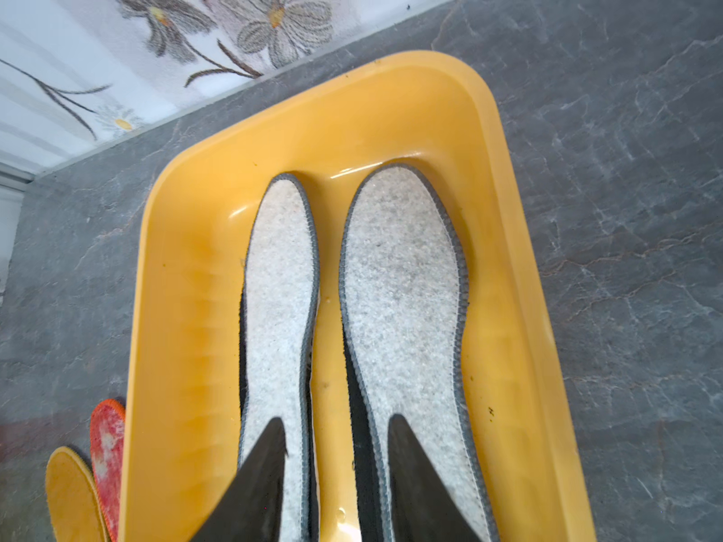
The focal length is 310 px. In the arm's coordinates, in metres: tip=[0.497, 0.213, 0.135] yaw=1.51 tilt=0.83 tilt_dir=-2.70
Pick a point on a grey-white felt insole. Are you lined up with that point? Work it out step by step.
Grey-white felt insole: pixel (401, 260)
Going straight down, the gripper lands at: (408, 395)
Gap right in the picture ≈ -0.001 m
Gap up in the picture ≈ 0.075 m
Picture right, in the arm's axes = (cos(yaw), sin(yaw)) = (cos(1.51), sin(1.51)) = (0.061, 0.998)
Picture up, in the arm's axes = (-sin(yaw), cos(yaw)) = (-0.998, 0.061)
Move = gap right * picture right + gap up * picture up = -0.001 * (0.061, 0.998) + 0.075 * (-0.998, 0.061) = (-0.075, 0.004) m
New position = tip + move = (0.497, 0.213) + (-0.075, 0.004) = (0.422, 0.217) m
Length of the move = sqrt((-0.075)^2 + 0.004^2) = 0.075 m
Lined up (within 0.02 m)? 0.075 >= 0.02, so no
